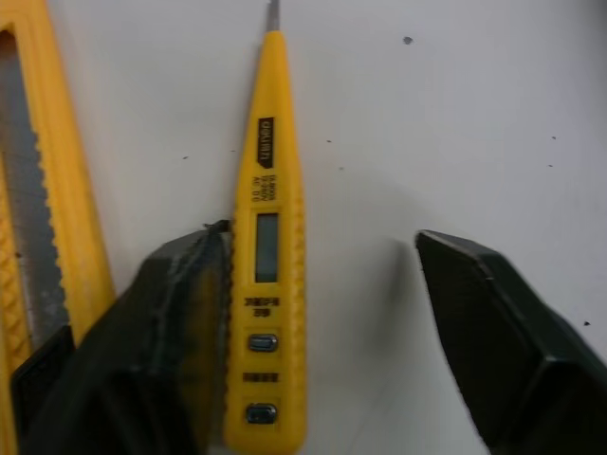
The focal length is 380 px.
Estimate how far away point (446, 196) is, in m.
0.11
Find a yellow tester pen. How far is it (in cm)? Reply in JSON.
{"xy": [266, 237], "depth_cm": 9.3}
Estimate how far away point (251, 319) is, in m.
0.09
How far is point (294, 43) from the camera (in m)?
0.12
